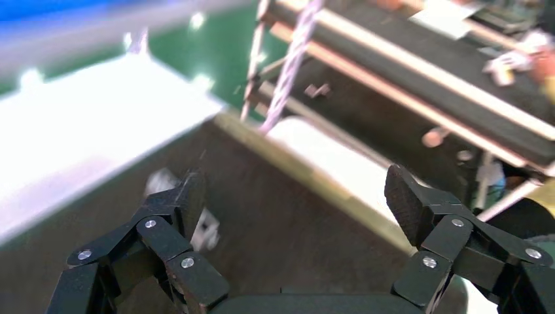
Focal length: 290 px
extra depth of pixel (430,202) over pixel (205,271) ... 3.6 cm.
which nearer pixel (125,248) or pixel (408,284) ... Pixel (408,284).
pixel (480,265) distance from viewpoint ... 9.8 cm.
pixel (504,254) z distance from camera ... 9.4 cm.
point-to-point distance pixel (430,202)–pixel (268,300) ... 8.4 cm.
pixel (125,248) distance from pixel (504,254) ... 12.9 cm.
